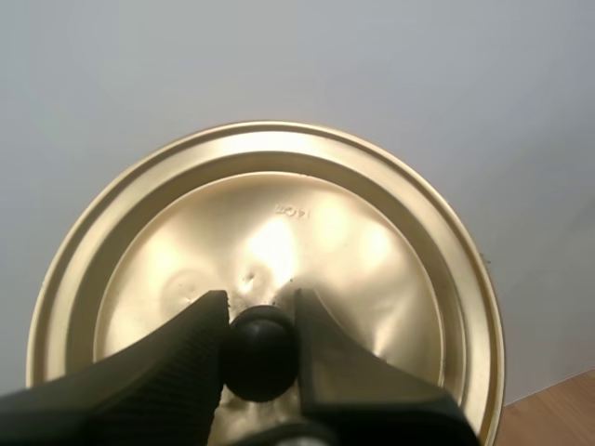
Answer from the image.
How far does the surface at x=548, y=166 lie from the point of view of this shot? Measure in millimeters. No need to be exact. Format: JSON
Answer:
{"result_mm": 362}
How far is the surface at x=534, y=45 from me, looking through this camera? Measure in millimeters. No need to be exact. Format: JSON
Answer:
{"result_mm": 300}
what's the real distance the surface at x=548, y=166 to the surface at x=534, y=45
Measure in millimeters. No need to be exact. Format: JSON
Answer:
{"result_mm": 124}
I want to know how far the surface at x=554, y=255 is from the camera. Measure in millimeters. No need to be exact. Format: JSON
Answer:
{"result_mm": 425}
